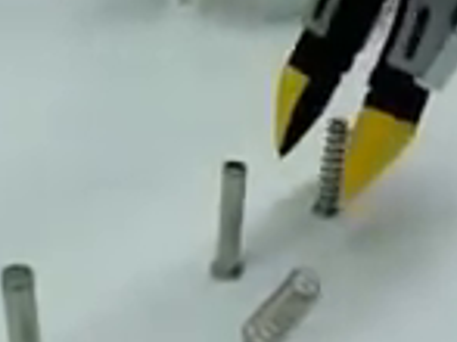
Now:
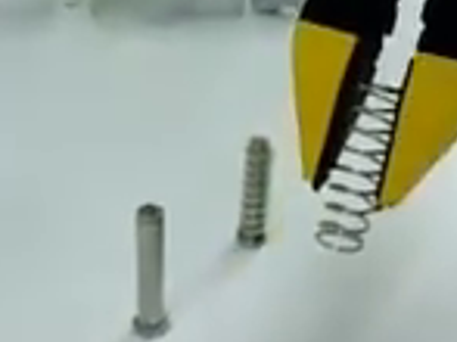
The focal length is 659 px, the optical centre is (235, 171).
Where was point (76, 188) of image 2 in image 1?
[172, 158]
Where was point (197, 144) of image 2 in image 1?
hidden
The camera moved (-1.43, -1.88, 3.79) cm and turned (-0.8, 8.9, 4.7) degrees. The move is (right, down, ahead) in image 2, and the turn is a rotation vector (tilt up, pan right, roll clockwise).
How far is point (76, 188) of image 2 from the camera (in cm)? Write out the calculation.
Same point in image 1: (172, 158)
Lens distortion: small
Corrected for the turn = (172, 158) rotated by (0.8, -8.9, -4.7) degrees = (65, 158)
Shift in y = 158 - 188 = -30 px
Pixels from centre = 158 - 171 = -13 px
Depth = (focal length * move down - pixels from centre * move ahead) / shift = (659 * (-1.88) - (-13) * 3.79) / (-30) = (-1238.92 - (-49.27)) / (-30) = -1189.65 / (-30) = 39.7 cm
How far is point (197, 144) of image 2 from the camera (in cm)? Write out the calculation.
Same point in image 1: hidden, so can't triangulate
Depth by eye ≈ 47.6 cm
